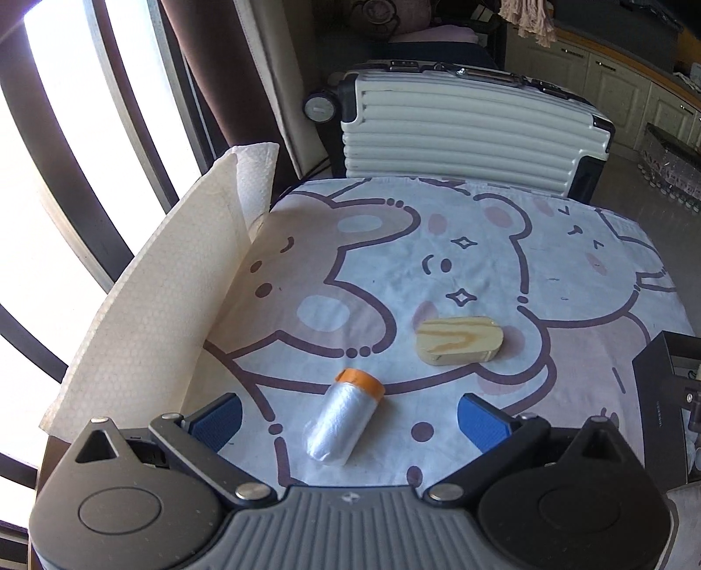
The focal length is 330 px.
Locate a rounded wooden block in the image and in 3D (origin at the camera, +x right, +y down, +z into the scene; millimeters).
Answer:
(458,340), at (111, 20, 322)

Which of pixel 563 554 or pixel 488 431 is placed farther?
pixel 488 431

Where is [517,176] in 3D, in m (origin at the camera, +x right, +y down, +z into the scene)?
(0.297, -0.256, 0.483)

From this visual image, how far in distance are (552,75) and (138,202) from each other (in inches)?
56.70

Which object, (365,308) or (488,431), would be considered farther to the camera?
(365,308)

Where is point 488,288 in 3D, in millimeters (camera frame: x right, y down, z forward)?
(174, -41, 384)

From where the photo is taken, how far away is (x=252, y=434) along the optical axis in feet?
1.026

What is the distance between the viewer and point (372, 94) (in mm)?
415

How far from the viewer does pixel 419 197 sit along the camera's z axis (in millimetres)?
494

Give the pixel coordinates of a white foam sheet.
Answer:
[167,281]

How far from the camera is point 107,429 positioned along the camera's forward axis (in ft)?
0.249

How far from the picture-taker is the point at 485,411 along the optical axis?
11.2cm

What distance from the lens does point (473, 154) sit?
0.471 meters

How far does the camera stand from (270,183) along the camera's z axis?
474 millimetres

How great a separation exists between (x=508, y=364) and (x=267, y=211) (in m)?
0.443

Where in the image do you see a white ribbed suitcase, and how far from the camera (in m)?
(465, 132), 0.442 m

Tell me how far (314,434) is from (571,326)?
325mm

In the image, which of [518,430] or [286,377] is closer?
[518,430]

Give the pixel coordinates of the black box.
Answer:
(657,404)

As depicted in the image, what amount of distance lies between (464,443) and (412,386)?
3.12 inches

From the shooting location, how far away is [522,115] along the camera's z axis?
390 millimetres
